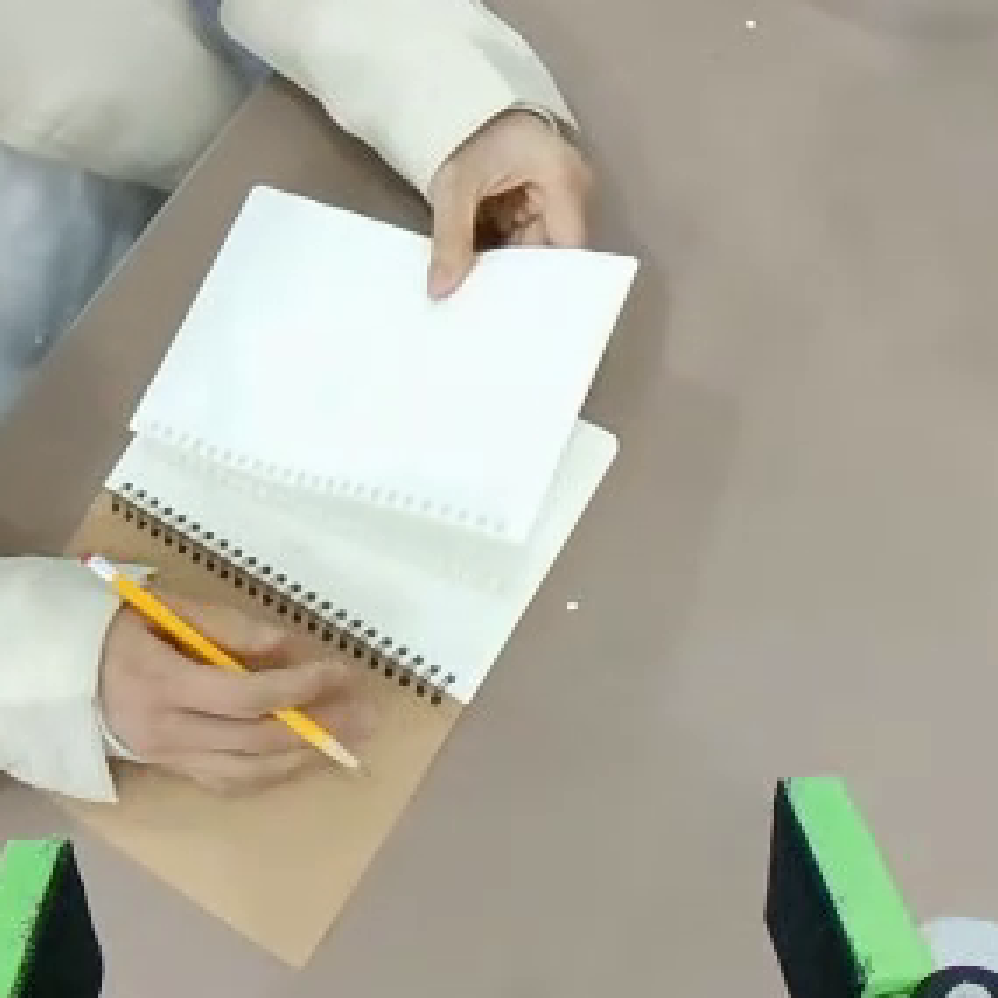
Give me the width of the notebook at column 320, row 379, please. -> About 12.5 cm
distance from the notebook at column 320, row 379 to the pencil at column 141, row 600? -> About 13.1 cm
